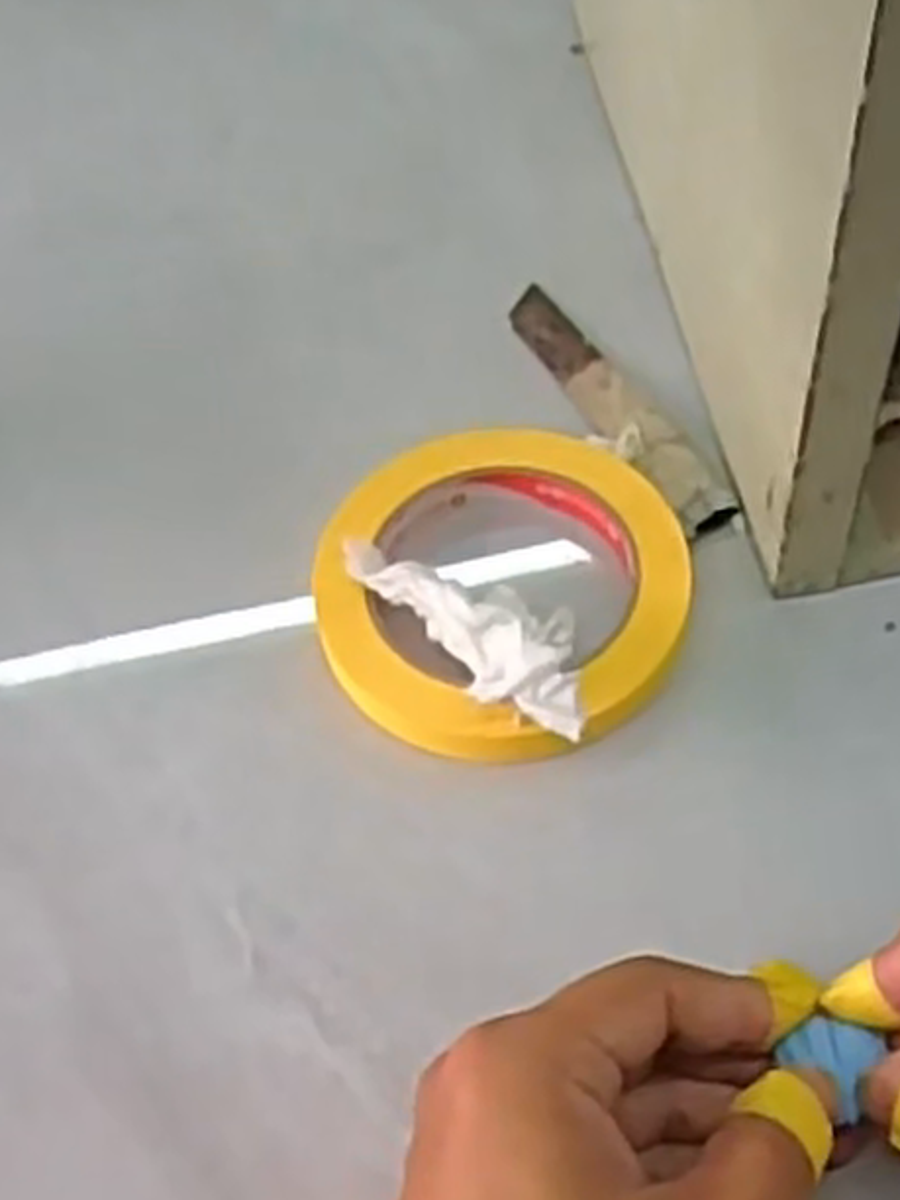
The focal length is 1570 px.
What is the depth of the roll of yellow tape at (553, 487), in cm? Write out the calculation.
Opposite edges: (311, 594), (693, 594)
Physical size ≈ 11.4 cm
Size in the image = 693 - 311 = 382 px
Depth = focal length · physical size / size in the image = 1570 · 11.4 / 382 = 46.9 cm
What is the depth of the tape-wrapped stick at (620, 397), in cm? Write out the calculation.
Opposite edges: (517, 300), (726, 522)
Physical size ≈ 9.9 cm
Size in the image = √((726 - 517)² + (522 - 300)²) = 305 px
Depth = focal length · physical size / size in the image = 1570 · 9.9 / 305 = 51.0 cm
